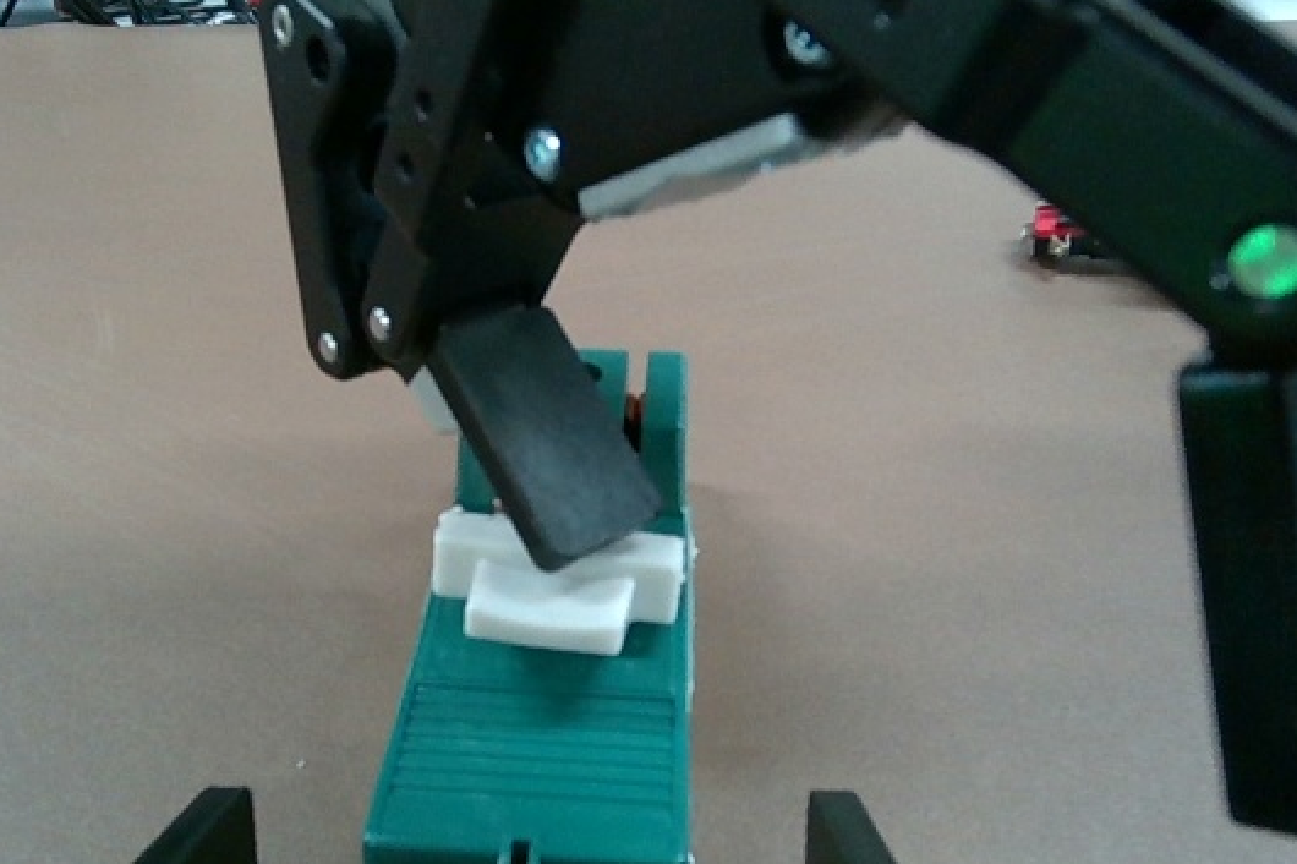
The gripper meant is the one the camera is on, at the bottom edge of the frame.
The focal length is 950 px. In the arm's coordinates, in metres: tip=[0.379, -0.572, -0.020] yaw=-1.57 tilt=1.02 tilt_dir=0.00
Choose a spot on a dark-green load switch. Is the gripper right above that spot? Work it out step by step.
Dark-green load switch: pixel (539, 767)
Where the gripper would land: (528, 848)
Error right in the image ≈ 0.004 m
Error up in the image ≈ -0.012 m (measured in the arm's xy plane; from this camera angle, the point appears above the landing spot)
Image right, in the arm's axes = (cos(yaw), sin(yaw)) = (cos(-1.57), sin(-1.57)) = (0.001, -1.000)
Image up, in the arm's axes = (-sin(yaw), cos(yaw)) = (1.000, 0.001)
Move = error right × image right + error up × image up = 0.004 × (0.001, -1.000) + (-0.012) × (1.000, 0.001) = (-0.012, -0.004) m
Target = tip + move = (0.379, -0.572) + (-0.012, -0.004) = (0.367, -0.576) m
Length of the move = √((-0.012)² + (-0.004)²) = 0.013 m
Lined up (within 0.02 m)? 0.013 < 0.02, so yes
